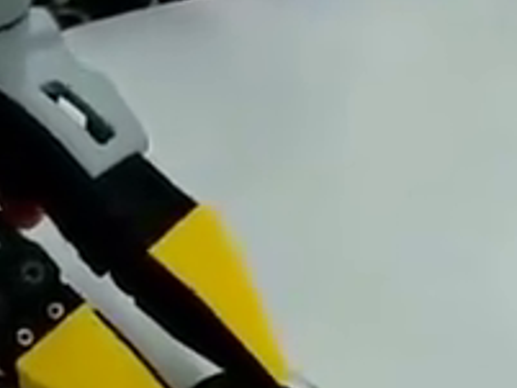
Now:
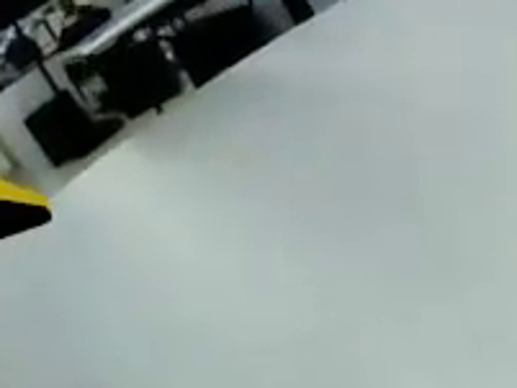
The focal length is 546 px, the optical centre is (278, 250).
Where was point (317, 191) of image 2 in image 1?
[183, 117]
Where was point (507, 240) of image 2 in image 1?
[304, 199]
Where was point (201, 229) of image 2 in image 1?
hidden
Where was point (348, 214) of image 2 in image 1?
[195, 141]
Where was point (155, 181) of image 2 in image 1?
hidden
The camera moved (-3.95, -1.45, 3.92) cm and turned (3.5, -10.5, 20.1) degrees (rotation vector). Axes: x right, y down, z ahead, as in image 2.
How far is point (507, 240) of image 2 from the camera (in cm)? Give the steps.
Match in image 1: (304, 199)
Lens distortion: too large to triangulate
Estimated depth ≈ 19.7 cm
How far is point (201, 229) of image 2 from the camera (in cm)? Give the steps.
Match in image 1: hidden, so can't triangulate
Estimated depth ≈ 30.7 cm
